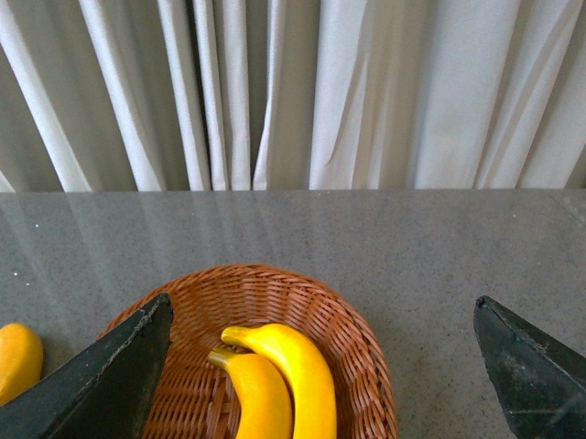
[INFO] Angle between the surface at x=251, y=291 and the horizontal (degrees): 70
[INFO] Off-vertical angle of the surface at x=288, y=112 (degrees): 4
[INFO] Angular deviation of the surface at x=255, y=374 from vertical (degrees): 77
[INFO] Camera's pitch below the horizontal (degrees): 32
